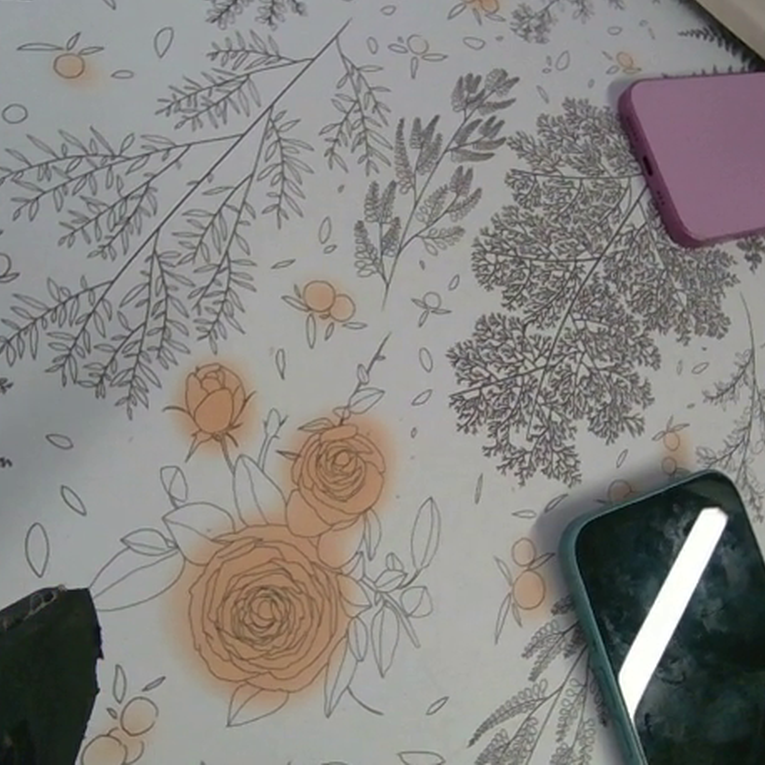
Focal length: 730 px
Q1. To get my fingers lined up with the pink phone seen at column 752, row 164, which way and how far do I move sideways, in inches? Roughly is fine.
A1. right 5

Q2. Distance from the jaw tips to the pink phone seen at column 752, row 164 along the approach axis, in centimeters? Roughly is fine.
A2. 23

